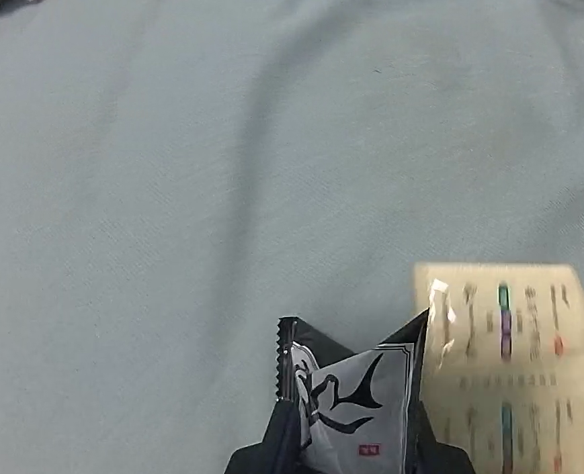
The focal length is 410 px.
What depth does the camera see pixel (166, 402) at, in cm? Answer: ~14.7 cm.
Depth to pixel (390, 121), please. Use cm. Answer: ~17.9 cm.
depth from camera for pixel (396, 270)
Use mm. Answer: ~153 mm.
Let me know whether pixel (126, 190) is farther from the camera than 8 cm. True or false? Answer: True.
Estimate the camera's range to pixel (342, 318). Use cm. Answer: ~14.9 cm.
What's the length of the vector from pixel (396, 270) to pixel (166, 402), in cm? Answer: ~10.2 cm.
